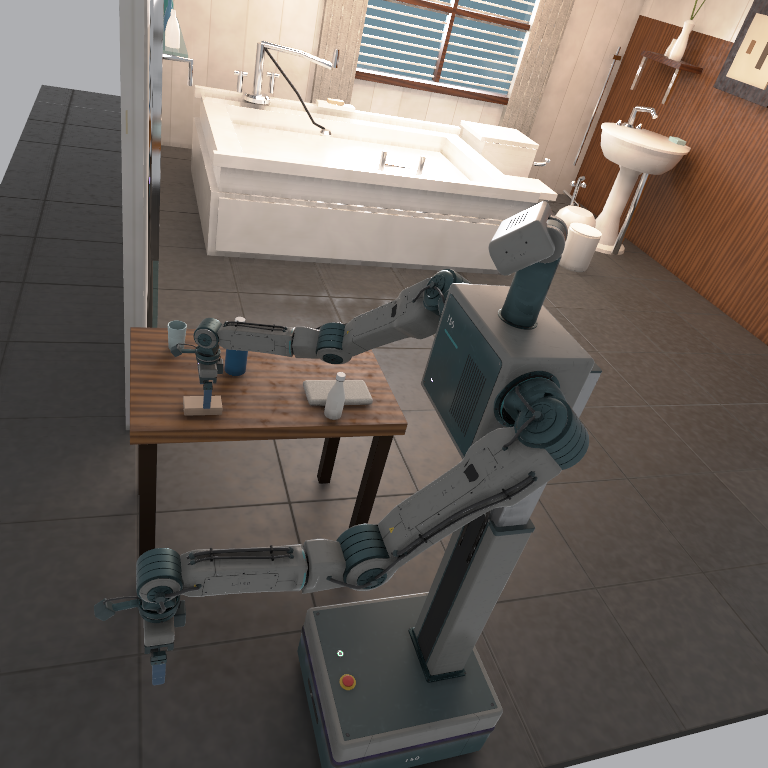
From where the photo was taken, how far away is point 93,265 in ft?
12.99

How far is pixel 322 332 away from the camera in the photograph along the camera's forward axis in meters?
1.75

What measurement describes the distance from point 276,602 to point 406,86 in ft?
17.68

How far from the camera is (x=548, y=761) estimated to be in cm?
207.5

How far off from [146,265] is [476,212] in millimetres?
2603

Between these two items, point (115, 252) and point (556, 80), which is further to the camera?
point (556, 80)

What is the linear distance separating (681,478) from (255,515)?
2.30 m

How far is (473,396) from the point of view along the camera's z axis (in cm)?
125.4

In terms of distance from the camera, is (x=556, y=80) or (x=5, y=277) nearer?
(x=5, y=277)

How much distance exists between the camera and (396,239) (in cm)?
472.2

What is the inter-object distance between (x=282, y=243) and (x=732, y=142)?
4.00 metres

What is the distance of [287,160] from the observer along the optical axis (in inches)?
164.76

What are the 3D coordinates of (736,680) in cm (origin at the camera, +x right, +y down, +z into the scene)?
(136.3, 114.7, 249.0)

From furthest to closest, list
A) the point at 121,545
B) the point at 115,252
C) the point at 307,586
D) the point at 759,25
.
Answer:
the point at 759,25 > the point at 115,252 > the point at 121,545 > the point at 307,586

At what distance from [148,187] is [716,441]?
344.2 centimetres

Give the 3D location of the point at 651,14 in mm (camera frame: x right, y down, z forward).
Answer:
(2653, -3664, 6385)

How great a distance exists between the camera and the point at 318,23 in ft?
18.81

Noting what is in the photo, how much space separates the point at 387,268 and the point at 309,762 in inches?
140.07

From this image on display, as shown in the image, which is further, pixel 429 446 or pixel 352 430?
pixel 429 446

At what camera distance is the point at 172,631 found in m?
1.08

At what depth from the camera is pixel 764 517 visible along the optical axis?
11.045 feet

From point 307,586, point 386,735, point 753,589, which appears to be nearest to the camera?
point 307,586

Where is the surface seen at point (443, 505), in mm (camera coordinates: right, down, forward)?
(105, 214, 1133)
